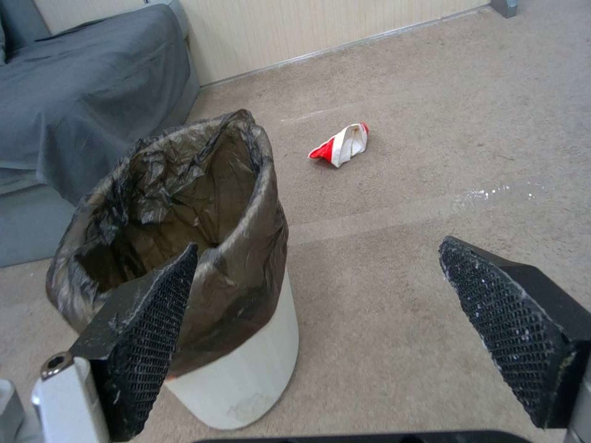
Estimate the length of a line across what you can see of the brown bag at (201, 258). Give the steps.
Real span ≈ 27.3 cm
Edge pixels: (112, 173), (267, 321)
Span in the image = √((267 - 112)² + (321 - 173)²) = 214 px
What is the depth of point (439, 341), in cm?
47.0
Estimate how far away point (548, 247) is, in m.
0.52
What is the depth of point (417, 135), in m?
0.82
